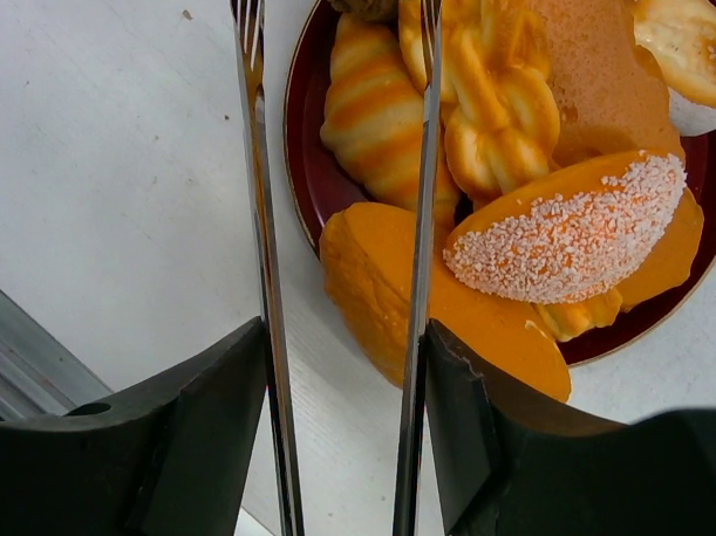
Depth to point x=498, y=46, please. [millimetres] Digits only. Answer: 219
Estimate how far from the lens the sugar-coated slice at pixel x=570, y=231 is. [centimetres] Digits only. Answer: 20
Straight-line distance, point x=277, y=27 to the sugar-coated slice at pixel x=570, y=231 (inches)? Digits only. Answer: 9
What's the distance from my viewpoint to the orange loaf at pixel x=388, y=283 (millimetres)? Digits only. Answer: 213
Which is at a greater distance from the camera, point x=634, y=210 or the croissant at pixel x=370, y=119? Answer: croissant at pixel x=370, y=119
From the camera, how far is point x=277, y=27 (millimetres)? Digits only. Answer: 297
